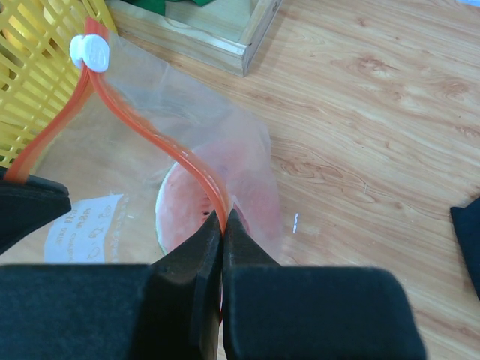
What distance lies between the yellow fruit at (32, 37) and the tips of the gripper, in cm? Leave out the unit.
32.0

